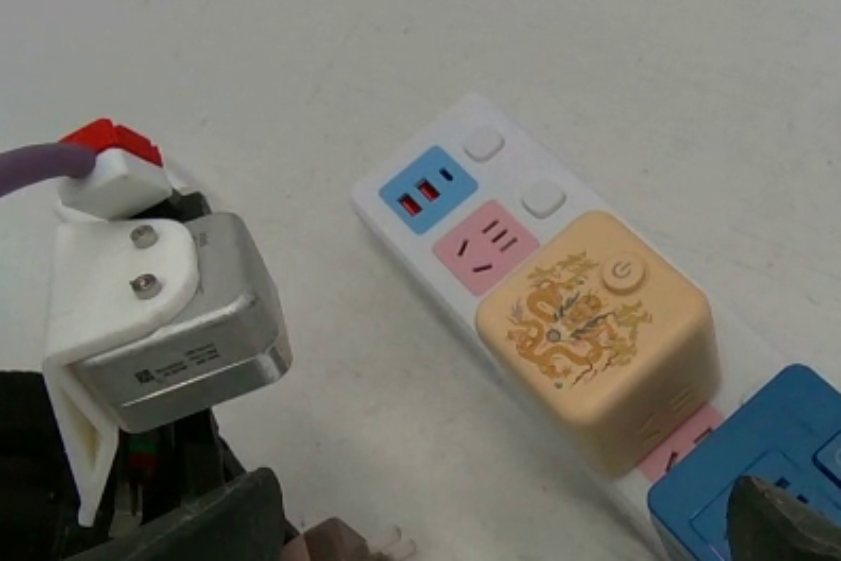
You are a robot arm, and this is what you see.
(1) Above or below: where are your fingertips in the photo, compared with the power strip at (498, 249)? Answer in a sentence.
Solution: In the photo, the fingertips are below the power strip at (498, 249).
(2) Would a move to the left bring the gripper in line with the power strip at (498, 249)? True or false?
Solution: true
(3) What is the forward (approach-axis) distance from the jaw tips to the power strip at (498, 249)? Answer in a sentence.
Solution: The along-axis distance from the fingertips to the power strip at (498, 249) works out to 179 millimeters.
